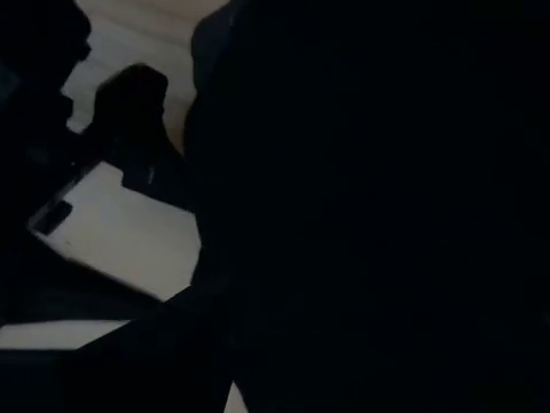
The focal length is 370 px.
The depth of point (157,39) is 30.2 cm.
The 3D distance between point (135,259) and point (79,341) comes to 10.4 cm.
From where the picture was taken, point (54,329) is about 36.1 cm away.
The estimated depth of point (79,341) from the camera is 35.1 cm.
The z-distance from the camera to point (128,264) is 32.3 cm.
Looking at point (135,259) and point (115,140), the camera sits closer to point (115,140).
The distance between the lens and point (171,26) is 29.7 cm.
